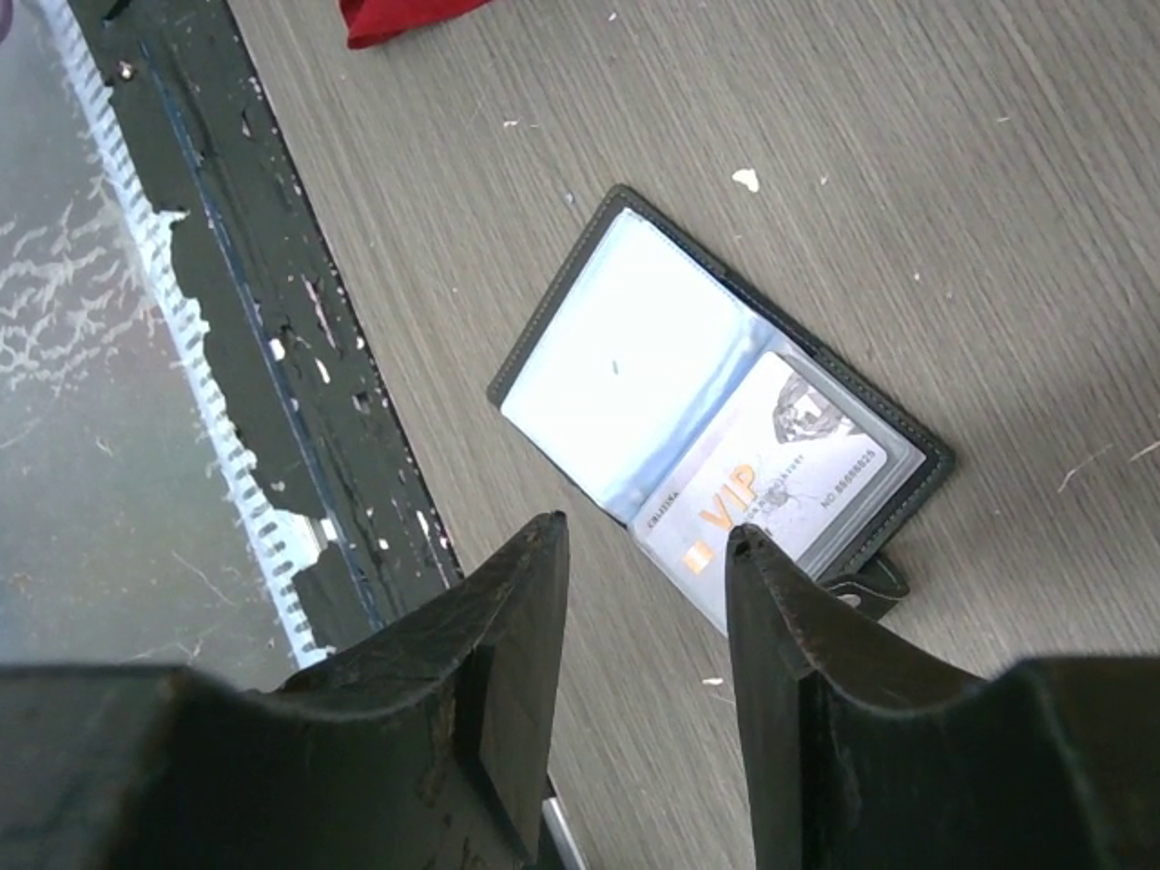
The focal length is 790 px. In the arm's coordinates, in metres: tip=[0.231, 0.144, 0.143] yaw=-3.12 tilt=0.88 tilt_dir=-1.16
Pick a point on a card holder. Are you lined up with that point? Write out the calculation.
Card holder: pixel (687, 403)
Spot straight below the gripper: (806, 471)
Offset right in the image ~ -0.045 m
Offset up in the image ~ 0.022 m
Image right, in the arm's axes = (cos(yaw), sin(yaw)) = (cos(-3.12), sin(-3.12)) = (-1.000, -0.022)
Image up, in the arm's axes = (-sin(yaw), cos(yaw)) = (0.022, -1.000)
Move = offset right * image right + offset up * image up = -0.045 * (-1.000, -0.022) + 0.022 * (0.022, -1.000) = (0.045, -0.021) m
Target = tip + move = (0.231, 0.144) + (0.045, -0.021) = (0.276, 0.123) m
Distance to move = sqrt(0.045**2 + (-0.021)**2) = 0.050 m
Lined up (within 0.02 m)? 0.050 >= 0.02, so no
